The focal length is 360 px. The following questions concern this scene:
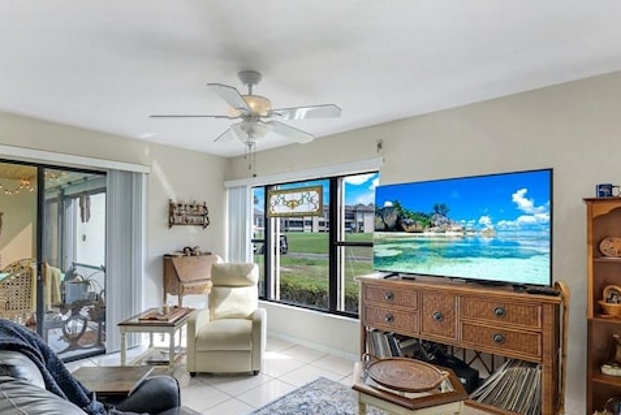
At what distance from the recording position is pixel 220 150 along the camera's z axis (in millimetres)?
4730

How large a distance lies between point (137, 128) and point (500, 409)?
4.08 meters

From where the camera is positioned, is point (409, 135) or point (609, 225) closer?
point (609, 225)

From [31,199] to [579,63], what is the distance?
4773mm

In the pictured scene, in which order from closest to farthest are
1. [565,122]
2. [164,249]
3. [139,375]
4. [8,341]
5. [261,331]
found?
[8,341] → [139,375] → [565,122] → [261,331] → [164,249]

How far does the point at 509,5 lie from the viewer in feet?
5.84

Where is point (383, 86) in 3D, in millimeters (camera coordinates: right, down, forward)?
(543, -895, 2731)

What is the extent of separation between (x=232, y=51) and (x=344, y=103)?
115 cm

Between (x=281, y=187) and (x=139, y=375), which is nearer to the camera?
(x=139, y=375)

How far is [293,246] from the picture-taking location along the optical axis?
179 inches

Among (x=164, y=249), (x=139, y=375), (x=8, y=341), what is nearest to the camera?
(x=8, y=341)

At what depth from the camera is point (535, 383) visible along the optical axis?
7.43 feet

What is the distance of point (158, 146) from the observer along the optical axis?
438 centimetres

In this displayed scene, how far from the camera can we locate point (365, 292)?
3.10 m

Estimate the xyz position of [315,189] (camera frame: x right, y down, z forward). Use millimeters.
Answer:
(58, -203, 4225)

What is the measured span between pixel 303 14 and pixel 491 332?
7.53 ft

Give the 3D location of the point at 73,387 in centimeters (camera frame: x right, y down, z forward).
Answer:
(-106, 81, 153)

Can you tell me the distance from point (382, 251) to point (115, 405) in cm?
239

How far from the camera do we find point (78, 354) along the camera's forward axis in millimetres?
3717

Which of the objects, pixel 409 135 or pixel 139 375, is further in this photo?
pixel 409 135

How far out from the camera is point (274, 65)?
7.83 feet

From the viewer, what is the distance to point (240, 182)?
485 cm

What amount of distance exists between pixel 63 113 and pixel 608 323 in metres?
4.60
